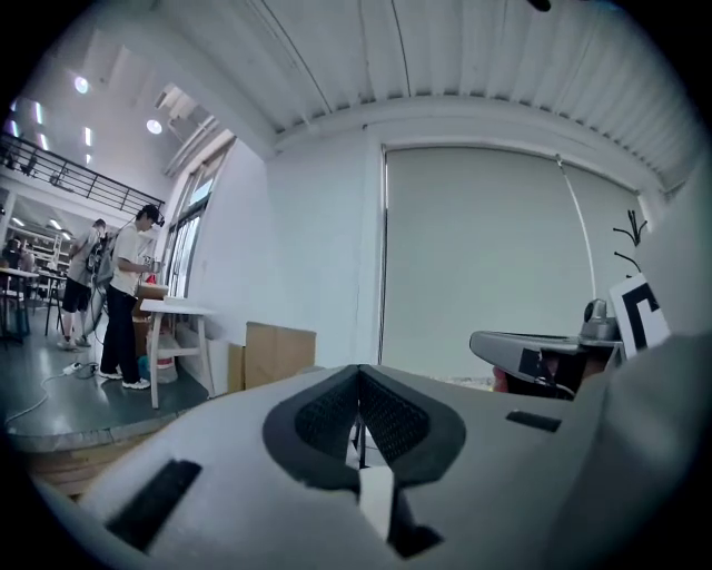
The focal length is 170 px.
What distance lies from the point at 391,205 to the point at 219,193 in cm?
228.3

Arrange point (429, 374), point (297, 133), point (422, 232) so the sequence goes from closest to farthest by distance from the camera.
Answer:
point (429, 374)
point (422, 232)
point (297, 133)

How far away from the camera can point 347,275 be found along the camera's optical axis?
101.3 centimetres

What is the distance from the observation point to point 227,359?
47.42 inches

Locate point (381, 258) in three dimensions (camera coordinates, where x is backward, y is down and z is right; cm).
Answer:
(-108.5, -17.3, 16.1)

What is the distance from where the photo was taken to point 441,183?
1.090 m

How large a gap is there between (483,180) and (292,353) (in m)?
1.887

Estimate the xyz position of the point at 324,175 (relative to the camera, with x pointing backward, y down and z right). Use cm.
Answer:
(-118.4, -87.4, -25.6)

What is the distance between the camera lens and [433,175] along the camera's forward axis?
1114 millimetres

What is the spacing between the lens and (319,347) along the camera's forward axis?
39.61 inches

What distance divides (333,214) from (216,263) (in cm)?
142.5

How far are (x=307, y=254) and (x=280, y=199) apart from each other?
0.634 m

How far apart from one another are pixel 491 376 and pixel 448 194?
1305 millimetres

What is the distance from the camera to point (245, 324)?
1231mm

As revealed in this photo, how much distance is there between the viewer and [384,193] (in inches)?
47.13

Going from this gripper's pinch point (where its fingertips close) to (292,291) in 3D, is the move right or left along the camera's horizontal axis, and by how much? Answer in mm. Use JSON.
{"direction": "left", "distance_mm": 455}

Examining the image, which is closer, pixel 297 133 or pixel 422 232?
pixel 422 232

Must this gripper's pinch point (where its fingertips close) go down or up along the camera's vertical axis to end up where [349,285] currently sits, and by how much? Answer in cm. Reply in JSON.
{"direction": "up", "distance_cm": 5.1}

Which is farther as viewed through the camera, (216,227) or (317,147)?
(216,227)

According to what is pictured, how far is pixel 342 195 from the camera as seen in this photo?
3.629ft

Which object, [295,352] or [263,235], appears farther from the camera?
[263,235]

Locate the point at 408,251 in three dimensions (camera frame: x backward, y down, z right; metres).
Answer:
(-1.116, -0.236, 0.360)

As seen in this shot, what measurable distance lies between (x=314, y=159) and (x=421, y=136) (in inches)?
36.68

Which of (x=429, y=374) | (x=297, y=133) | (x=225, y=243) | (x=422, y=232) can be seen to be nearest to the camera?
(x=429, y=374)

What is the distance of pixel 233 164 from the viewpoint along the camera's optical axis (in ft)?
5.780

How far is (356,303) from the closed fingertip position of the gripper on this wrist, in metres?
0.865

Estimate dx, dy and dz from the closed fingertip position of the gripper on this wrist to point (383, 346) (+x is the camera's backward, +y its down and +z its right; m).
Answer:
(-0.980, 0.364, 0.173)
